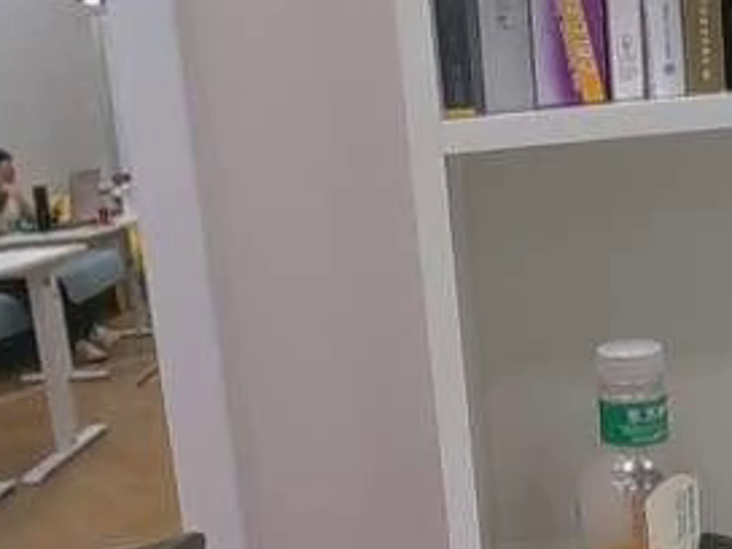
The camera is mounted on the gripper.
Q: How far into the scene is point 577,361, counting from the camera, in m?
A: 0.808
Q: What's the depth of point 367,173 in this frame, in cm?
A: 81.0
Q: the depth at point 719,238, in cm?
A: 78.0
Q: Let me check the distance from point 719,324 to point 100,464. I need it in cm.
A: 308.8
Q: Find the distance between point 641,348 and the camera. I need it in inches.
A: 23.8
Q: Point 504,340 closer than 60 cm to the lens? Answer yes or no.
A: No.
